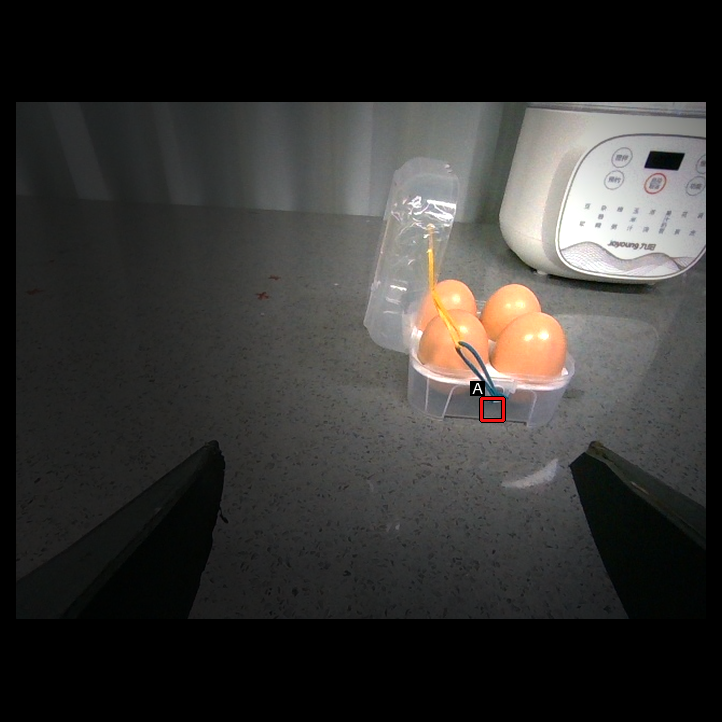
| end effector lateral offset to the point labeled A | right: 7.2 centimeters |
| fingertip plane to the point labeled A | 13.7 centimeters |
